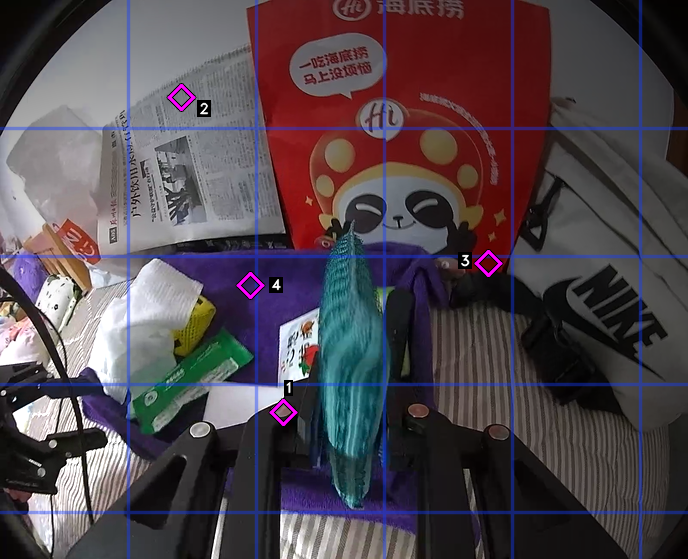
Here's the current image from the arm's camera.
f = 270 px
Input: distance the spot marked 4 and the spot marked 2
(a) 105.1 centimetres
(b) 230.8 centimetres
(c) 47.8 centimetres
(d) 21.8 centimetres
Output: d
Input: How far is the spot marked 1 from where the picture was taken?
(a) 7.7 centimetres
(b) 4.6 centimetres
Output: a
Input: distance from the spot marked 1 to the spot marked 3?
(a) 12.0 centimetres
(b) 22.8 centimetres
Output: b
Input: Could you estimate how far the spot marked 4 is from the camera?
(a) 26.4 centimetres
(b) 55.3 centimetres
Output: a
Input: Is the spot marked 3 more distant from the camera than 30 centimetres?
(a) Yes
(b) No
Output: b
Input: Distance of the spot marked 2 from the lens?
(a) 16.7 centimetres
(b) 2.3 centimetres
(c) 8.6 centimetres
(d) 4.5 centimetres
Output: a
